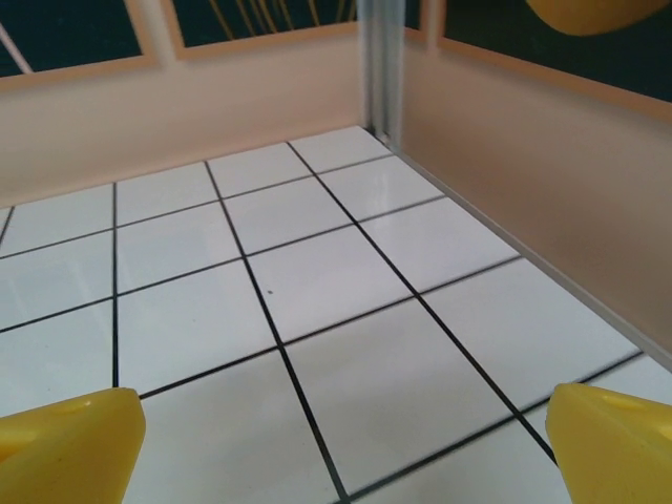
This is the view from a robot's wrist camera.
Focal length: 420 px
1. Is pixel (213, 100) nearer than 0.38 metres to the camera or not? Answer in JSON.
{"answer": false}
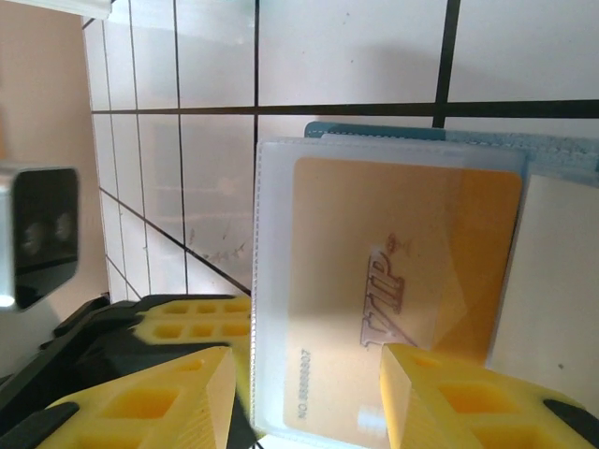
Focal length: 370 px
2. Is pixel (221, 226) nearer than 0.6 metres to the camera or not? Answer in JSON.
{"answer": true}
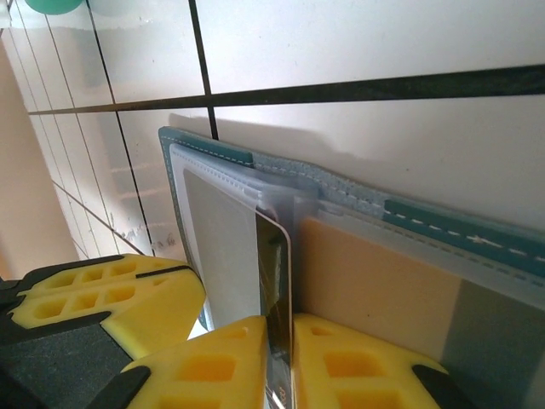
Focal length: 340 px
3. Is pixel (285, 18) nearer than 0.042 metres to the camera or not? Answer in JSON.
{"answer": false}
